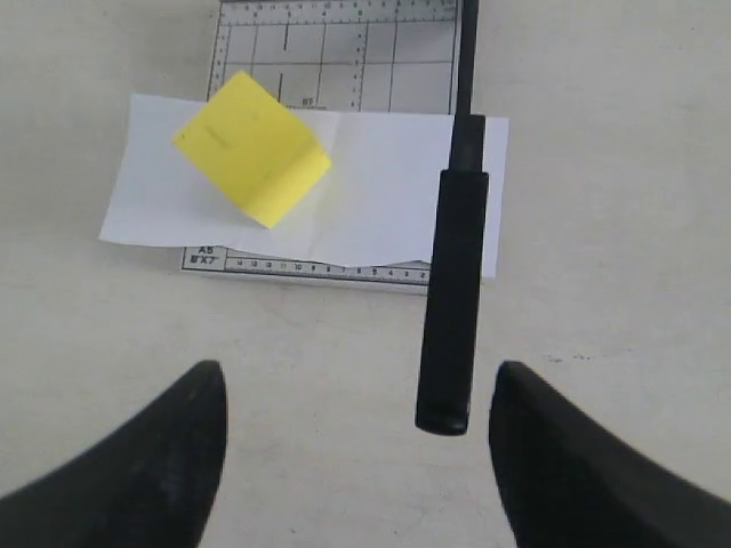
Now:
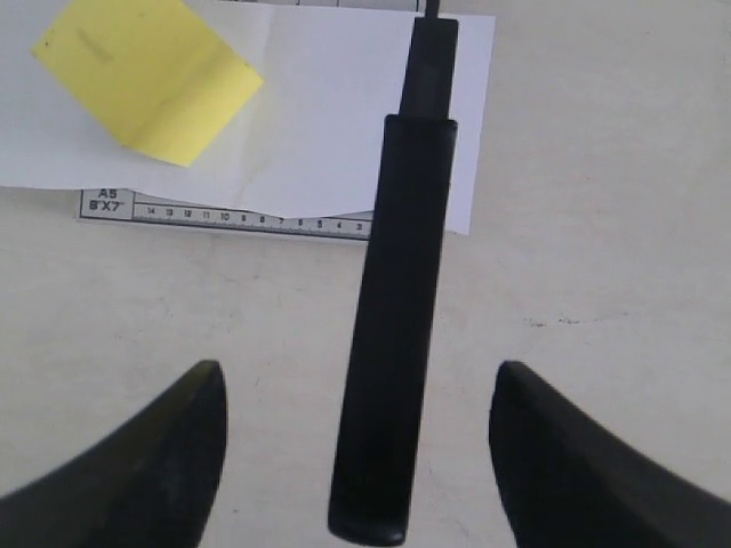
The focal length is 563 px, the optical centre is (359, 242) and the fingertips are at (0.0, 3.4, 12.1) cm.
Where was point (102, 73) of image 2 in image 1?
[223, 156]
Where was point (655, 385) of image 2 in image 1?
[660, 411]
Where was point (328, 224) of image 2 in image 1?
[381, 272]
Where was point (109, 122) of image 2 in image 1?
[227, 188]
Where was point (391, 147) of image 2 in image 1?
[445, 190]
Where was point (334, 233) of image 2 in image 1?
[386, 279]
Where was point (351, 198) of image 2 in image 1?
[401, 247]
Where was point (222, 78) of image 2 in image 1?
[307, 160]
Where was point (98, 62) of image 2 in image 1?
[221, 149]
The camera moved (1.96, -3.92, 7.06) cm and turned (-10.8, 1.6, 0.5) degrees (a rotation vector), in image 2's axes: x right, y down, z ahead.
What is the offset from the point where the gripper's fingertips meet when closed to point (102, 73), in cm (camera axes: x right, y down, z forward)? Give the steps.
Same point in image 1: (223, 156)
Lens distortion: small
Corrected for the turn = (223, 156) rotated by (10.8, -1.6, -0.5) degrees = (198, 43)
Shift in x = 198 - 102 = 96 px
Pixels from centre = 198 - 359 = -161 px
Depth = (focal length * move right - pixels from centre * move ahead) / shift = (563 * 1.96 - (-161) * 7.06) / 96 = (1103.48 - (-1136.66)) / 96 = 2240.14 / 96 = 23.3 cm
Right of the camera ~ -10.5 cm
Down from the camera ~ -6.9 cm
From the fingertips = (right, down, depth) - fingertips = (-10.5, -6.9, 23.3) - (0.0, 3.4, 12.1) = (-10.5, -10.3, 11.2) cm
Between the fingers? no
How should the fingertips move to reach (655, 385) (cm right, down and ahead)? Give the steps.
Same point in image 1: (660, 411)
Lens distortion: small
Corrected for the turn = (660, 411) rotated by (10.8, -1.6, -0.5) degrees = (631, 296)
Shift in y = 296 - 385 = -89 px
Pixels from centre = 296 - 242 = 54 px
Depth = (focal length * move down - pixels from centre * move ahead) / shift = (563 * (-3.92) - 54 * 7.06) / (-89) = (-2206.96 - 381.24) / (-89) = -2588.2 / (-89) = 29.1 cm
Right of the camera ~ 15.1 cm
Down from the camera ~ 7.3 cm
From the fingertips = (right, down, depth) - fingertips = (15.1, 7.3, 29.1) - (0.0, 3.4, 12.1) = (15.1, 3.9, 17.0) cm
Between the fingers? no
